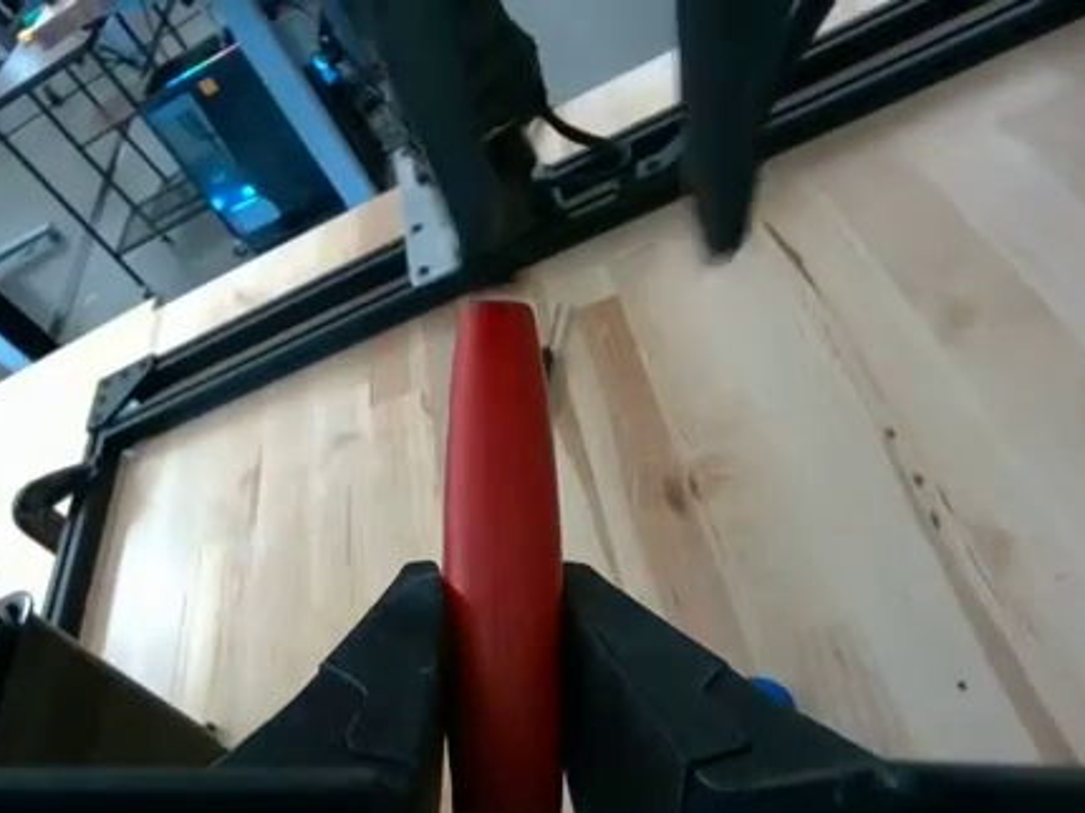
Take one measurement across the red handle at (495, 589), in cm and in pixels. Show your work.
Actual size ≈ 1.3 cm
Endpoints: (445, 589), (563, 589)
Size in the image = 563 − 445 = 118 px
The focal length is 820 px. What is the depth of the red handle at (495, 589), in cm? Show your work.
Distance = focal length × actual size ÷ size in the image = 820 × 1.3 ÷ 118 = 9.0 cm
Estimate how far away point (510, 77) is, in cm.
47.2
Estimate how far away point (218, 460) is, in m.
0.59
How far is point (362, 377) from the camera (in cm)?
57.1
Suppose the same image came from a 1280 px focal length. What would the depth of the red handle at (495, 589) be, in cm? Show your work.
Distance = focal length × actual size ÷ size in the image = 1280 × 1.3 ÷ 118 = 14.1 cm
